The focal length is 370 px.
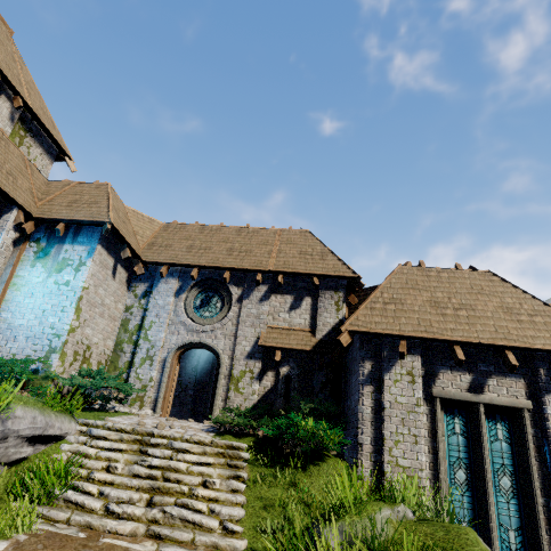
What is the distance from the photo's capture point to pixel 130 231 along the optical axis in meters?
15.3

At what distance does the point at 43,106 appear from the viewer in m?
18.1

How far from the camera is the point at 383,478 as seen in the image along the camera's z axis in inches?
355

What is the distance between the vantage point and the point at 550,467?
914cm

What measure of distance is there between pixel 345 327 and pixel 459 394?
10.8ft

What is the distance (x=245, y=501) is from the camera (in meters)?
7.62

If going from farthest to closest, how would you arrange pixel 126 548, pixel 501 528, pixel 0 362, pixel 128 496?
pixel 0 362 → pixel 501 528 → pixel 128 496 → pixel 126 548

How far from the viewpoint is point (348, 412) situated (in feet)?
38.3

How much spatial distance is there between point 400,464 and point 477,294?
584 cm

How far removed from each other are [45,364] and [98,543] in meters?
6.68

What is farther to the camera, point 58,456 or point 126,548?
point 58,456

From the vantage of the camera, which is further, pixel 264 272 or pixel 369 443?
pixel 264 272

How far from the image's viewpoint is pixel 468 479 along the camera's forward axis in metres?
9.25

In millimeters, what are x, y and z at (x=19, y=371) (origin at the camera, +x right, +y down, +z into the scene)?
(-7137, 2677, 9564)

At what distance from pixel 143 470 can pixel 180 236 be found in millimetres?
11081

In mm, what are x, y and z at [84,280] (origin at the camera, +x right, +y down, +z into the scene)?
(-6507, 164, 11921)

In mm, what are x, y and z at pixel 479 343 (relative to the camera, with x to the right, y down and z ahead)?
(5305, 1811, 10018)

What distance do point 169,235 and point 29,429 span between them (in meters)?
11.2

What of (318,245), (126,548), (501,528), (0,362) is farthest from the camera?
(318,245)

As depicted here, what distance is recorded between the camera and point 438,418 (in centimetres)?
962

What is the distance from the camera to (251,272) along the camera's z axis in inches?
582

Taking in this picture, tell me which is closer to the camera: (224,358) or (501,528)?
(501,528)

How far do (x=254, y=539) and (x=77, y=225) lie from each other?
11299 mm
